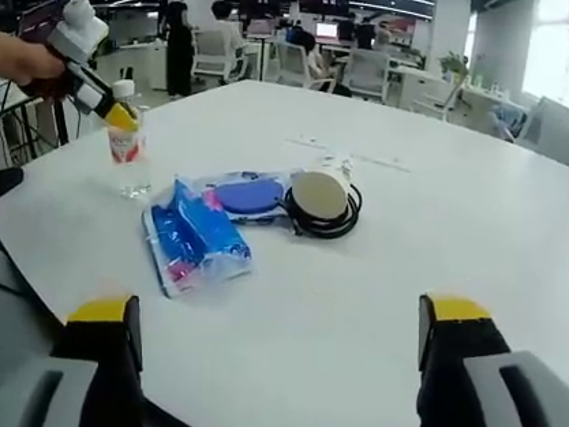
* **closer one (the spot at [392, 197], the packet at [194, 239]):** packet at [194, 239]
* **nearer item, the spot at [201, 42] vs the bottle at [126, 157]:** bottle at [126, 157]
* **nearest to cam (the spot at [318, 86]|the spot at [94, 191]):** spot at [94, 191]
